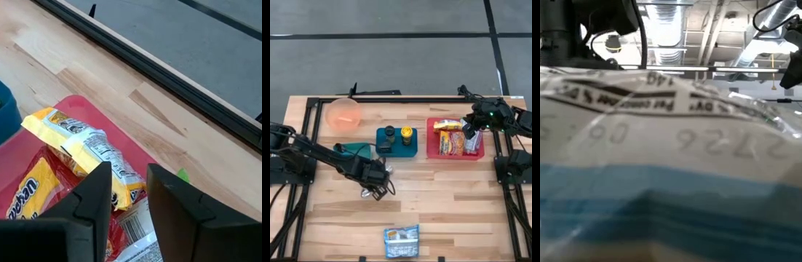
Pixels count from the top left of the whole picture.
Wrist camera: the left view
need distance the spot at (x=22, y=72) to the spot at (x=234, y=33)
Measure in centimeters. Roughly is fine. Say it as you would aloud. one hundred seventy-two centimetres
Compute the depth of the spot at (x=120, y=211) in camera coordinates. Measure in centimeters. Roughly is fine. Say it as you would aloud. twenty centimetres
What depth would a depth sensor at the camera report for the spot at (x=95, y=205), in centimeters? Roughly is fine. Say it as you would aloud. seven centimetres
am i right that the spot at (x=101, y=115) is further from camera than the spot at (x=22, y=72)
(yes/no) no
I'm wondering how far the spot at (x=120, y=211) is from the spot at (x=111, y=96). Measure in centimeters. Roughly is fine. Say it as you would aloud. twenty-one centimetres
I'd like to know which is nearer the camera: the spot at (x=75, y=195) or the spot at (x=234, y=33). the spot at (x=75, y=195)
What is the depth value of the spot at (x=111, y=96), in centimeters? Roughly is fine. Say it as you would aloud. thirty-seven centimetres
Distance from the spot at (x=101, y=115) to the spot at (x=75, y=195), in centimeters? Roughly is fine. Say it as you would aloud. twenty-one centimetres
